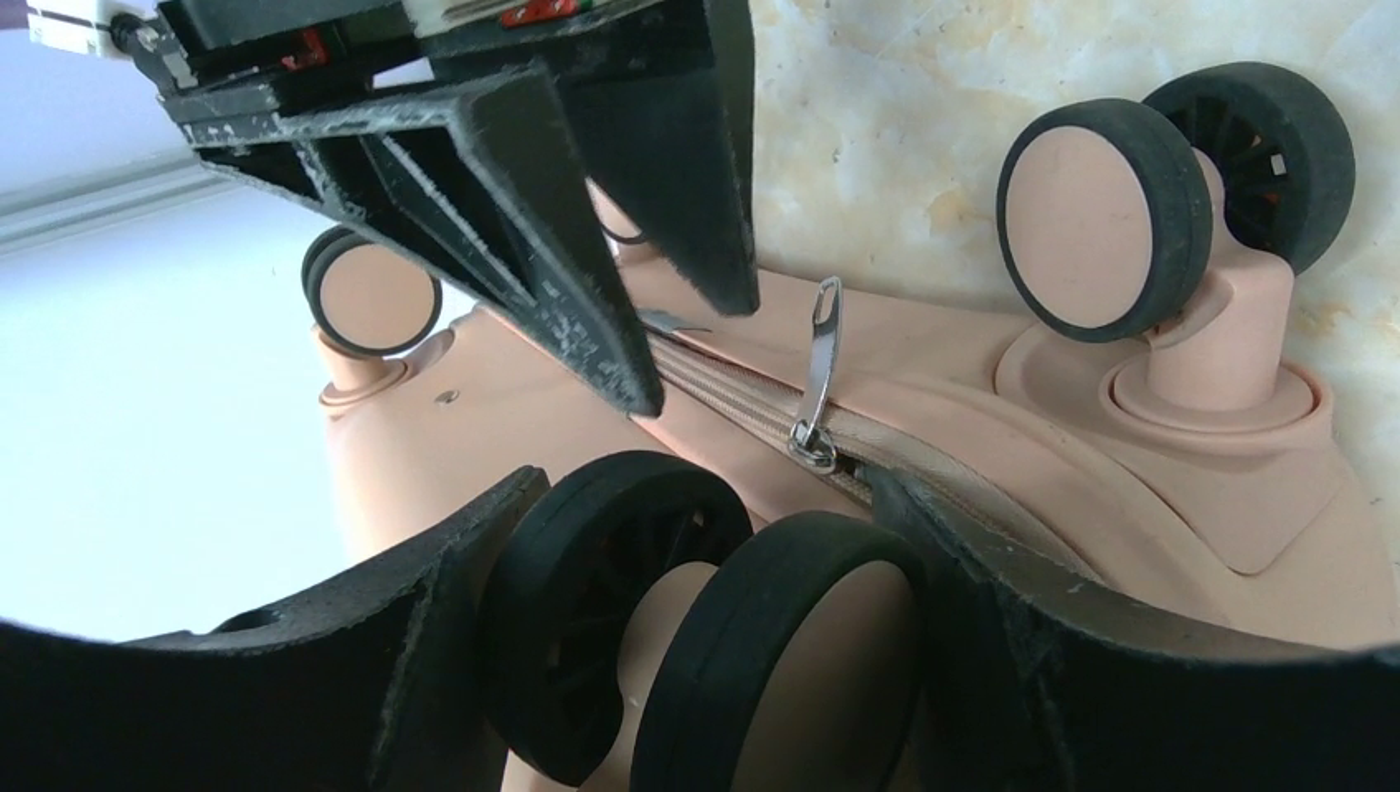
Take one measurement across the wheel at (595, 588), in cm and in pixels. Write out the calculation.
Physical size ≈ 4.4 cm
Edge pixels: (500, 733), (681, 459)
Apparent size = √((681 − 500)² + (733 − 459)²) = 328 px
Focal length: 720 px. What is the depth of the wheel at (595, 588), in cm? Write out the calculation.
Depth = focal length × physical size ÷ apparent size = 720 × 4.4 ÷ 328 = 9.7 cm
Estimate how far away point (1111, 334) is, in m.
0.159
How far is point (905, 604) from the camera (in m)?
0.097
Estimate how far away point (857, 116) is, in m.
0.270
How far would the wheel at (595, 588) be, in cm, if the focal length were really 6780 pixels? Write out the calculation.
Depth = focal length × physical size ÷ apparent size = 6780 × 4.4 ÷ 328 = 91.0 cm
